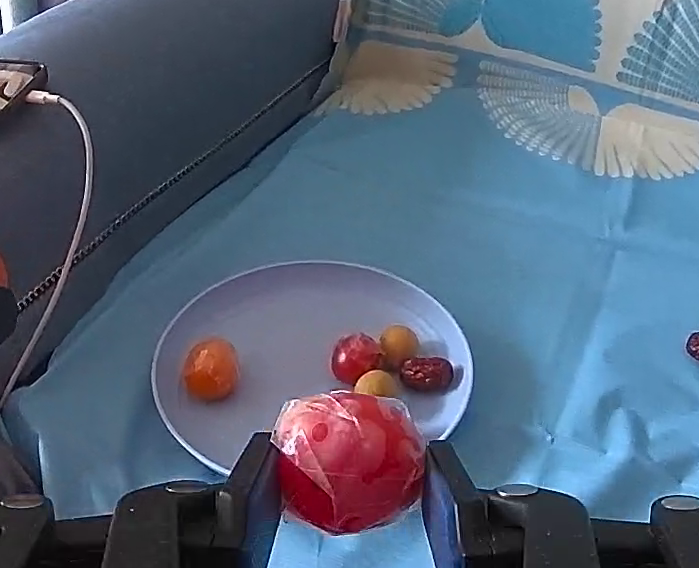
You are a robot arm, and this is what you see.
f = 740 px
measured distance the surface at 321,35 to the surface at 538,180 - 30 centimetres
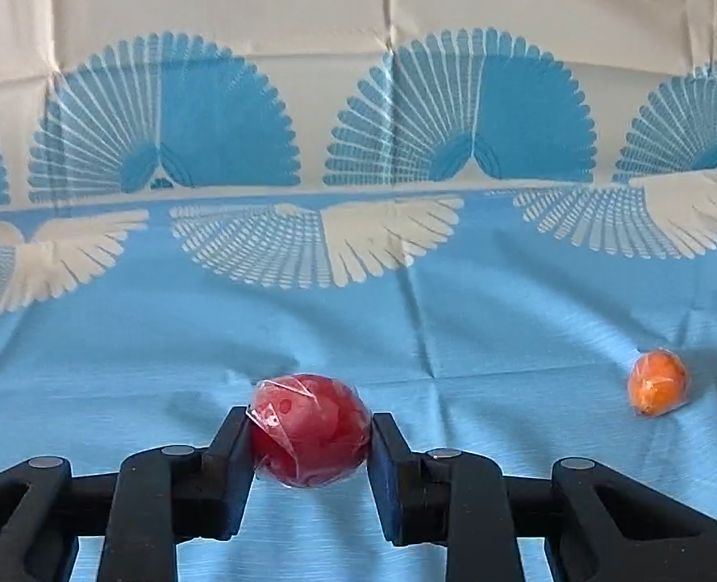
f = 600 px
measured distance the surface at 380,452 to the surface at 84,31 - 54 centimetres
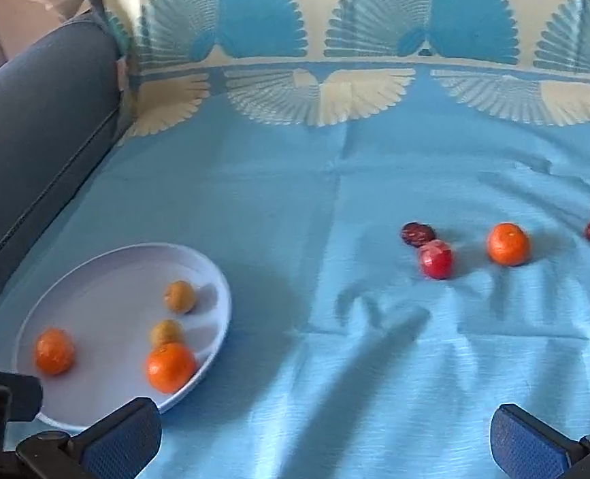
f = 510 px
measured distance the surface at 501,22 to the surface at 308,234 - 44 centimetres
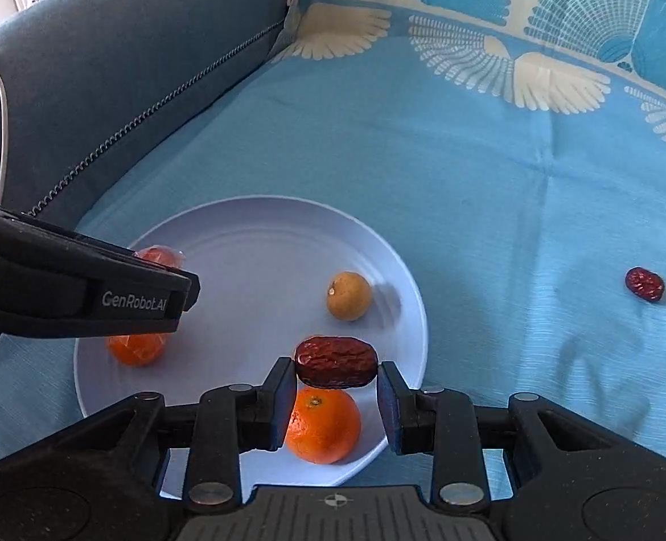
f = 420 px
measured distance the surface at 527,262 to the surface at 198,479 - 27 centimetres
